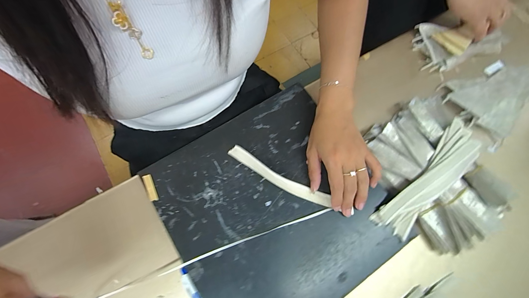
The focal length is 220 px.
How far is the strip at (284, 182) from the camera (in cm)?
33.7
